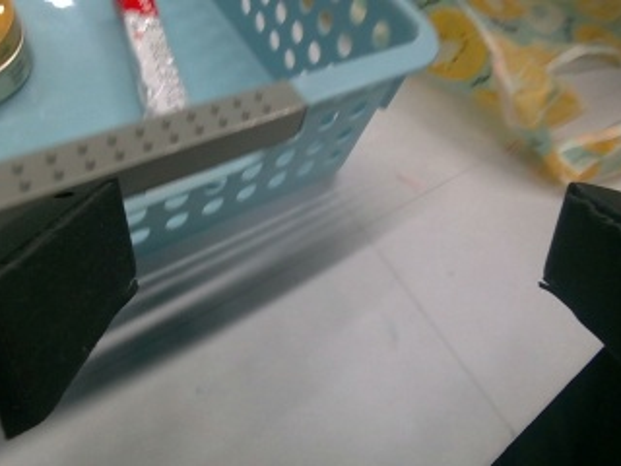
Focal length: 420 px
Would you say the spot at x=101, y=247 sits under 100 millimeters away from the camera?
Yes
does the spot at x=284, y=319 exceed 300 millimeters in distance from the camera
No
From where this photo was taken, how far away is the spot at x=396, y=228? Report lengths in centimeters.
20.7 centimeters.
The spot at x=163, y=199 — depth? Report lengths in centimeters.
Close to 13.3 centimeters.
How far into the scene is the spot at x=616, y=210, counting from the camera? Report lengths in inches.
The depth is 2.6 inches.
